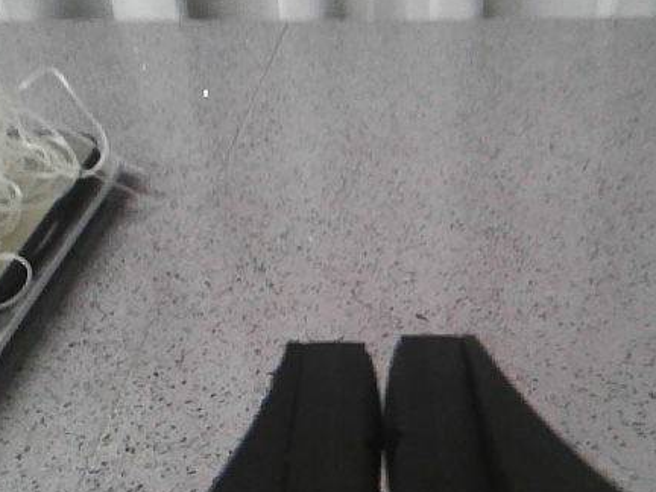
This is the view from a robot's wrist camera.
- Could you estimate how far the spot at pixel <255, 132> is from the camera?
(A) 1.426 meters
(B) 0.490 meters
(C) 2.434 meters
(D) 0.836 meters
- B
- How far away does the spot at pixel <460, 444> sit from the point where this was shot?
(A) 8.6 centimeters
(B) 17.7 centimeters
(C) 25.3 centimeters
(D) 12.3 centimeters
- A
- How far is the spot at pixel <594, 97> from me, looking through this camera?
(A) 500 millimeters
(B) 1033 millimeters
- A
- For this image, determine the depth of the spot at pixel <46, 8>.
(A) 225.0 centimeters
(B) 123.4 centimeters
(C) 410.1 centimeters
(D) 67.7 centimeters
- D
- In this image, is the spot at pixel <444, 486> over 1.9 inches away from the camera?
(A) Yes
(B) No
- A
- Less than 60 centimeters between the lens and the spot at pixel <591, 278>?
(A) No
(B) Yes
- B
